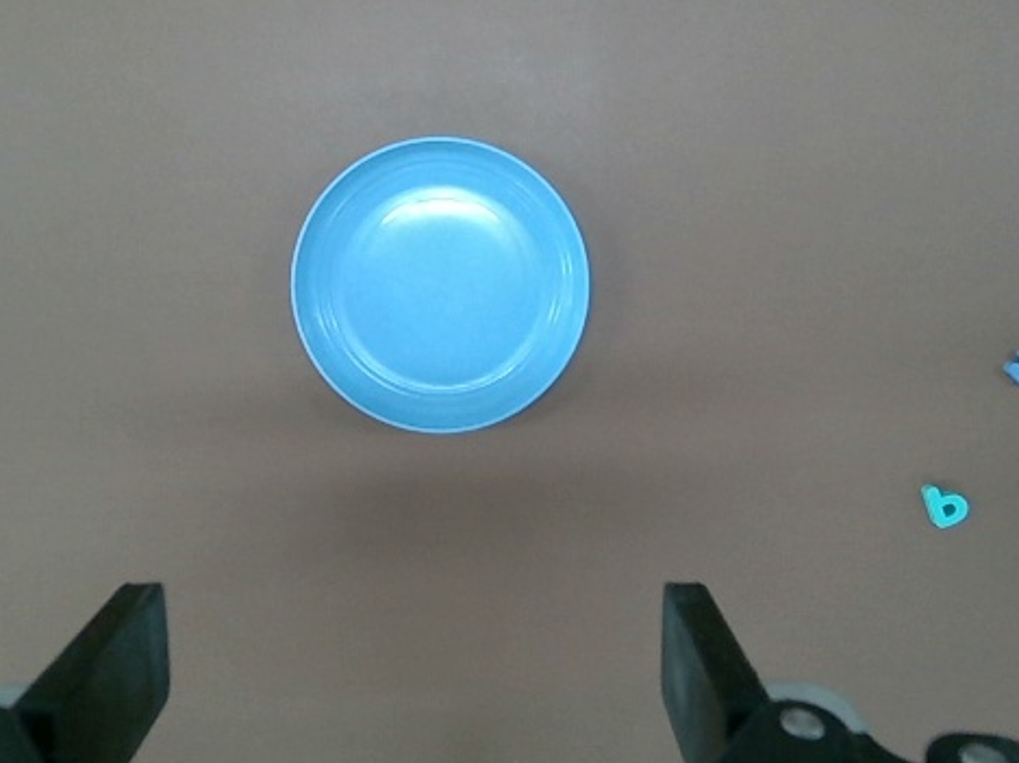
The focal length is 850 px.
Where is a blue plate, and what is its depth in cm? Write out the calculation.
Pixel: (444, 285)
Endpoints: (292, 285), (589, 285)
Size in pixels = 589 - 292 = 297 px
True size ≈ 19.7 cm
Distance = focal length * true size / size in pixels = 850 * 19.7 / 297 = 56.4 cm
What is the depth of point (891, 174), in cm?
57.7
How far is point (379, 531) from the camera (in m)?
0.596
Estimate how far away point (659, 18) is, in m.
0.565
